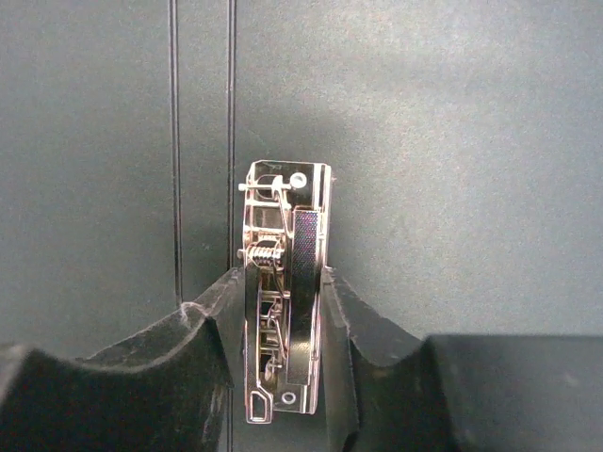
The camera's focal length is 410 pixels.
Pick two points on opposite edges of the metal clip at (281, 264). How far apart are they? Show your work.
Physical size ≈ 9.1 cm
Edges: (274, 410), (286, 162)
Size in the image = √((286 − 274)² + (410 − 162)²) = 248 px
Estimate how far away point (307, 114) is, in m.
0.141
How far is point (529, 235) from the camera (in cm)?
14.8
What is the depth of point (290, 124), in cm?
14.2
